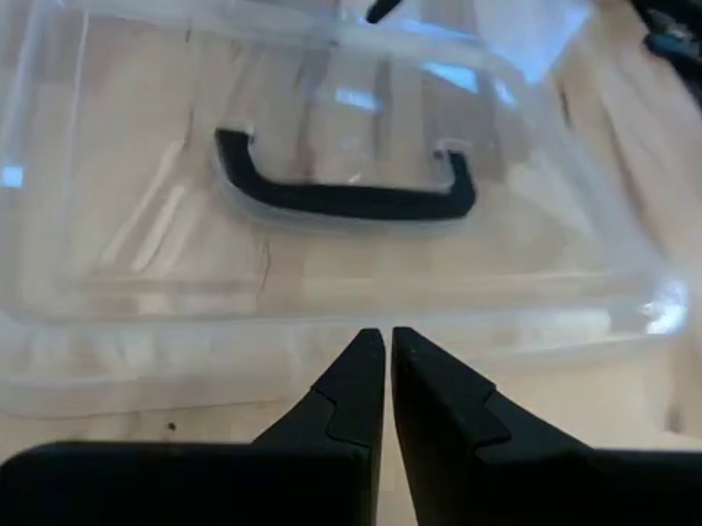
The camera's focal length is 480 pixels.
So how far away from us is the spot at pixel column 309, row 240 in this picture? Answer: 0.169 m
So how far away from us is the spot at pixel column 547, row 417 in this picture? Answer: 0.160 m
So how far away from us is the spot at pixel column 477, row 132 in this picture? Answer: 0.247 m
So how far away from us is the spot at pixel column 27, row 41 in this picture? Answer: 0.178 m
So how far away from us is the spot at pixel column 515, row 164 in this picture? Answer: 0.242 m
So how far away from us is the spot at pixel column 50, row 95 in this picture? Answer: 0.166 m
